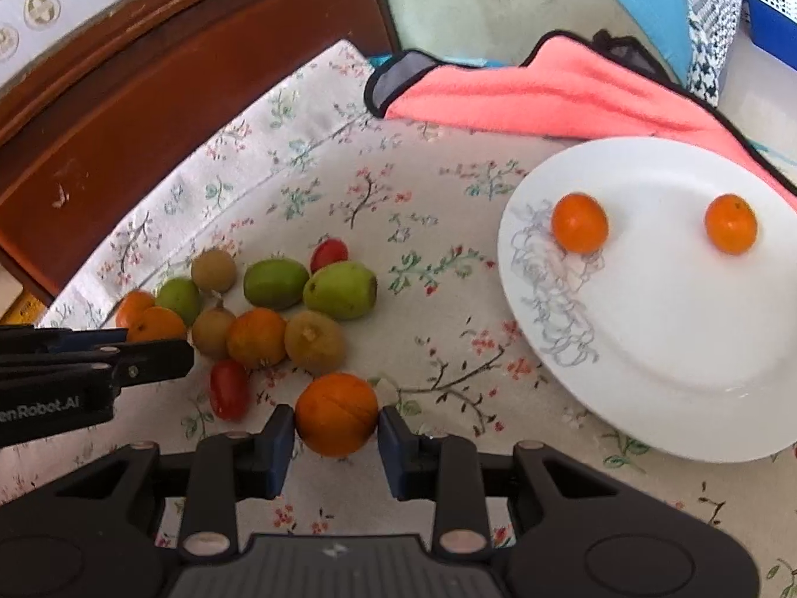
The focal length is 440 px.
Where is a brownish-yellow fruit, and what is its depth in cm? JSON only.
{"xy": [315, 343], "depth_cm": 19.3}
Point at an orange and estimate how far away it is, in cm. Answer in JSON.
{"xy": [338, 409], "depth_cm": 13.5}
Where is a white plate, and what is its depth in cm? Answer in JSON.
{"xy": [679, 340], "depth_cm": 15.0}
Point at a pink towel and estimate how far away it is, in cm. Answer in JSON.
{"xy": [572, 92], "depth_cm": 24.1}
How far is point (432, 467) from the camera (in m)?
0.093
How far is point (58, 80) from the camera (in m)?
0.228
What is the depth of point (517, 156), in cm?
26.1
